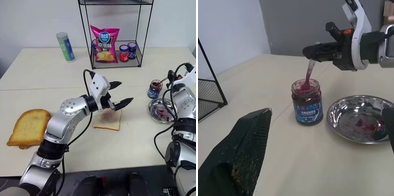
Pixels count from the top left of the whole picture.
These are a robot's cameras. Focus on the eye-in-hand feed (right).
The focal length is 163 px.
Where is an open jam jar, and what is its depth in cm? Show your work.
Position in the image: (306, 101)
Edges: (293, 103), (321, 101)
Apparent size = √((321 − 293)² + (103 − 101)²) = 28 px
Actual size ≈ 5.2 cm
Depth = focal length × actual size / apparent size = 163 × 5.2 / 28 = 30.3 cm
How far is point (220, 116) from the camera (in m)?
0.382
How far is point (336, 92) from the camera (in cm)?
41.7
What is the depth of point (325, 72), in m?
0.540
